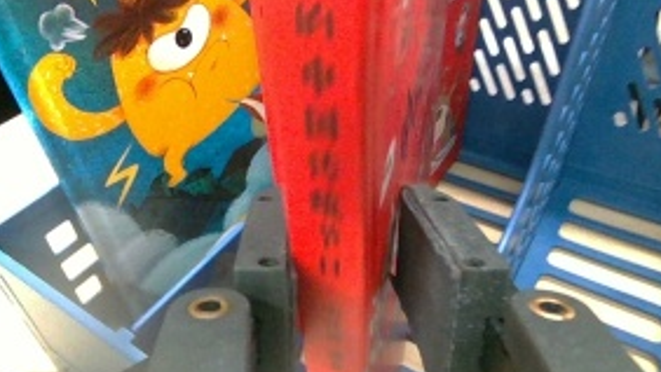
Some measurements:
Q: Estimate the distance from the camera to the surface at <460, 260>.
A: 7.7 cm
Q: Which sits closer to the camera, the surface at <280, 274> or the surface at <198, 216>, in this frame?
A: the surface at <280, 274>
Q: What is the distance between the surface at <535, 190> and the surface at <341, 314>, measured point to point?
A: 14.1 cm
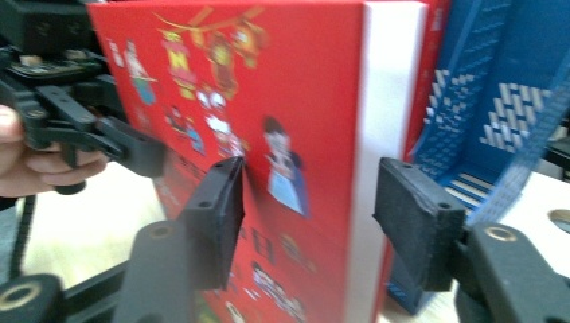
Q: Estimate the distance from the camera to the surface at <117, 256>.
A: 33.5 cm
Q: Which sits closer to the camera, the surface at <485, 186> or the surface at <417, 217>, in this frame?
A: the surface at <417, 217>
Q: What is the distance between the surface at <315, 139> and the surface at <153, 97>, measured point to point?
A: 11.5 cm
